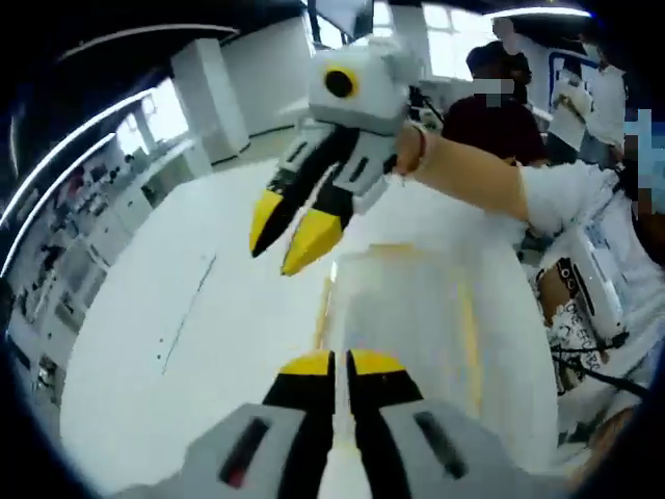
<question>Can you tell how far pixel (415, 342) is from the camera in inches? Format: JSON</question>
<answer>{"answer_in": 9.3}</answer>
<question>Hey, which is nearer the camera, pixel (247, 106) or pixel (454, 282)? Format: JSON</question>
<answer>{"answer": "pixel (454, 282)"}</answer>
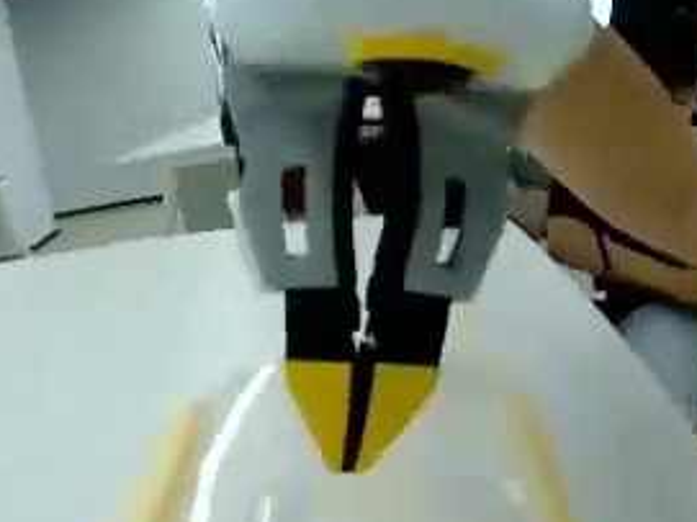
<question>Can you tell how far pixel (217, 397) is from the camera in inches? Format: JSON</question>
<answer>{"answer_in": 14.9}</answer>
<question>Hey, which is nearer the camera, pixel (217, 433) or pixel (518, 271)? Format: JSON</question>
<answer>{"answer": "pixel (217, 433)"}</answer>
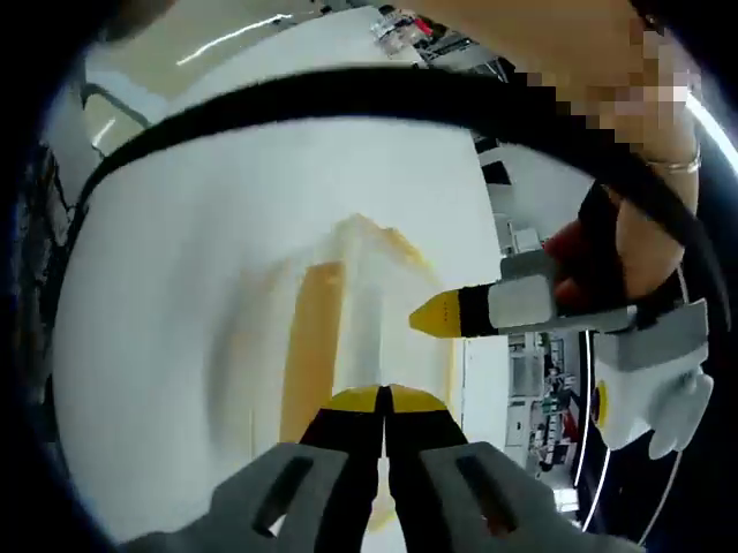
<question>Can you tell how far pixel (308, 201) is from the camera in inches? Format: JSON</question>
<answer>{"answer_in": 8.9}</answer>
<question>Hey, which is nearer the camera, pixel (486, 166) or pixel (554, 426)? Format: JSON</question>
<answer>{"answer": "pixel (486, 166)"}</answer>
